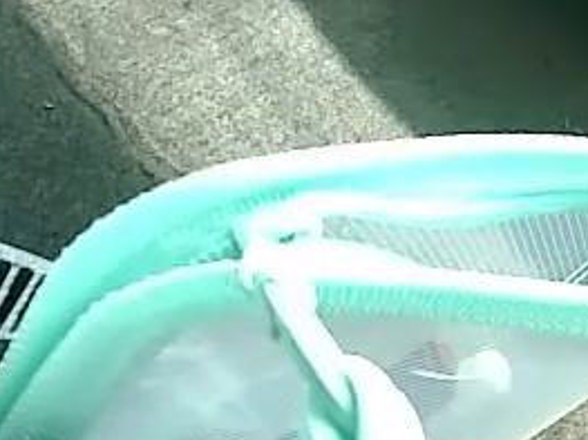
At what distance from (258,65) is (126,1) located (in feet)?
0.215

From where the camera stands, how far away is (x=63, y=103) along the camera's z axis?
44.4cm

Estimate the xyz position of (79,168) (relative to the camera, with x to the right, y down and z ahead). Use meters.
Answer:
(-0.085, -0.020, 0.428)

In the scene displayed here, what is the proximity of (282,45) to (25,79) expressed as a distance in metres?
0.109

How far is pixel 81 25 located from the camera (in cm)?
46.8

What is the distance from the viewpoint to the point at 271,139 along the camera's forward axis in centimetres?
44.6

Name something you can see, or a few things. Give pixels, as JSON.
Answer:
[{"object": "slider", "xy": [276, 260]}]

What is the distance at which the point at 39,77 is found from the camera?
0.451m

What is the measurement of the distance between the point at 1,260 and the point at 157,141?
243 millimetres

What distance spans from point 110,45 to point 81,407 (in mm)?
309

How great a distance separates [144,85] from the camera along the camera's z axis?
0.455 meters

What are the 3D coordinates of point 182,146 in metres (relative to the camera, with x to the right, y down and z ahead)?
(-0.046, -0.030, 0.442)

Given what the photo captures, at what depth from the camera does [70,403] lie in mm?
177

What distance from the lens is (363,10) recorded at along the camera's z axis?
487 millimetres

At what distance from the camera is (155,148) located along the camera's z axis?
0.439 m
